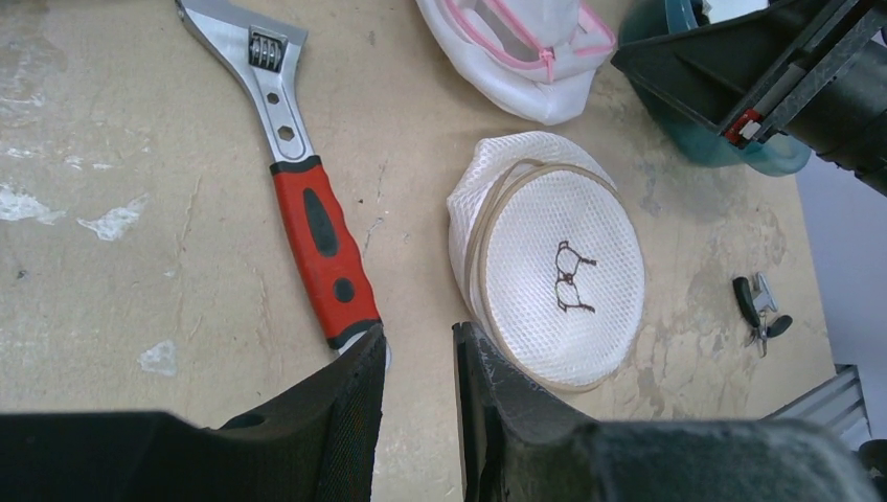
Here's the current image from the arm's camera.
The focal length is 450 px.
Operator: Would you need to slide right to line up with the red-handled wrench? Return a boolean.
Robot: false
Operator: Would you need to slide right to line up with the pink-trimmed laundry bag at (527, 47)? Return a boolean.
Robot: true
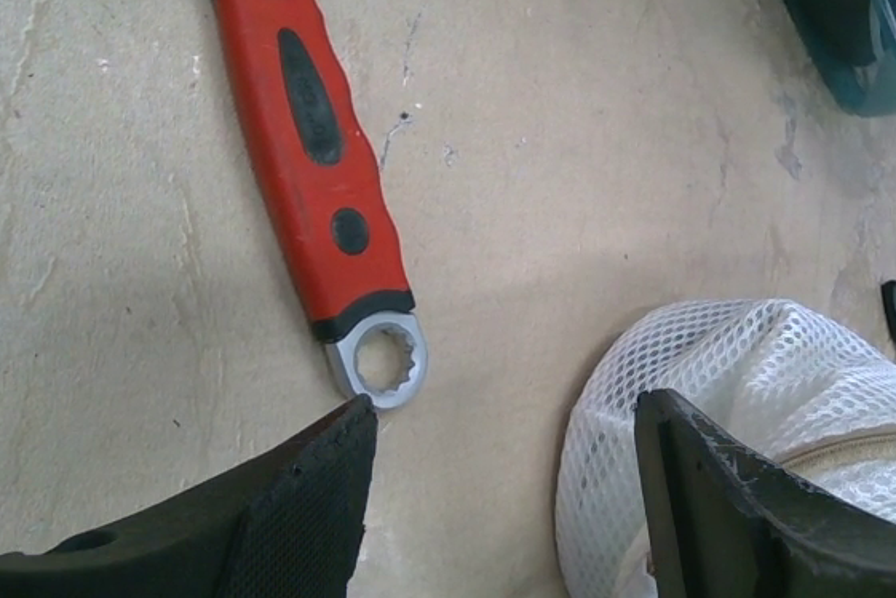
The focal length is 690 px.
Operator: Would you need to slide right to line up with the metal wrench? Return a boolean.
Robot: false
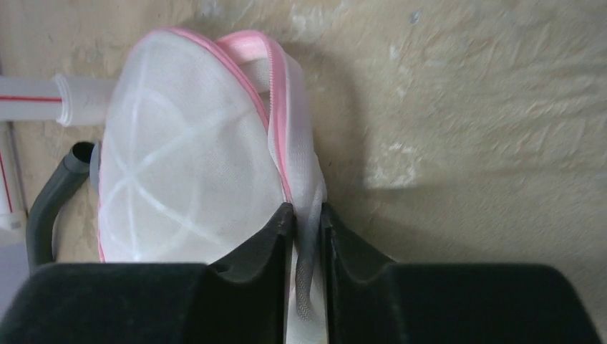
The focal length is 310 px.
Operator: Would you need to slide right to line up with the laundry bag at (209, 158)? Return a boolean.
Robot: false
